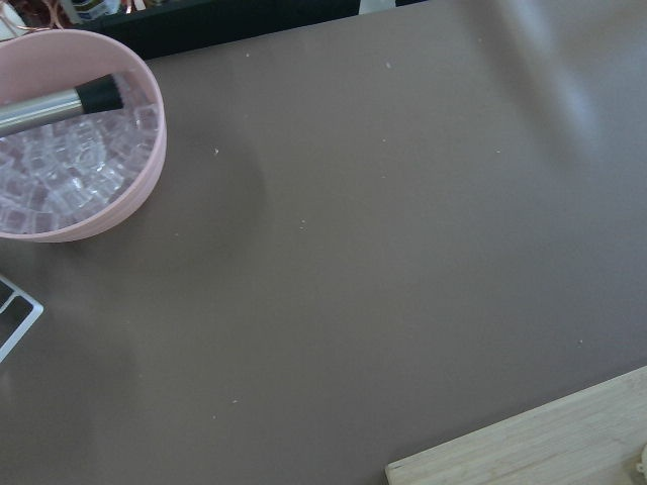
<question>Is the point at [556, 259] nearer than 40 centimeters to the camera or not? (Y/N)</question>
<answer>N.</answer>
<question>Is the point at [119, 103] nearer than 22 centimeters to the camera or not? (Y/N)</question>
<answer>N.</answer>
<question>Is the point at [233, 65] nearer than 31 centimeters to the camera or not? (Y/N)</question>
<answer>N.</answer>
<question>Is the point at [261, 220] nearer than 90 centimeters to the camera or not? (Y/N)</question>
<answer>Y.</answer>
